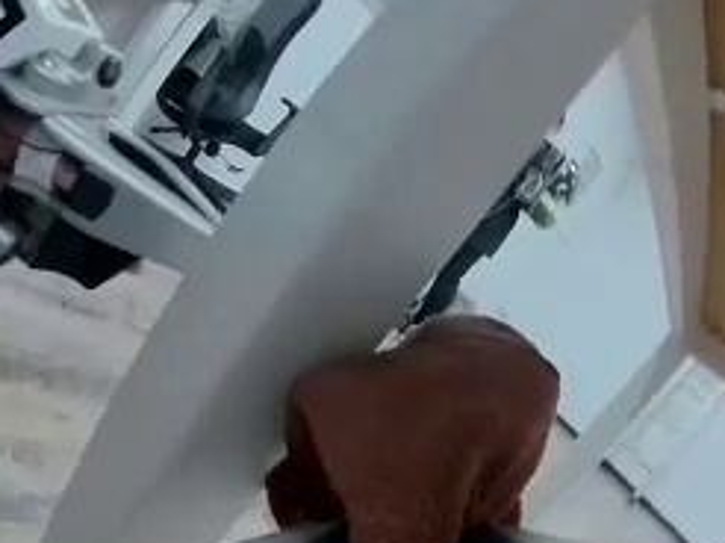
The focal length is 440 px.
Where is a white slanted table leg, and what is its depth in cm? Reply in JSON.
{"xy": [425, 119], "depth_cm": 10.8}
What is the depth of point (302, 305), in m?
0.12
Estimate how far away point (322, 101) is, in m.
0.12
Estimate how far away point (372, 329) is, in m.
0.14
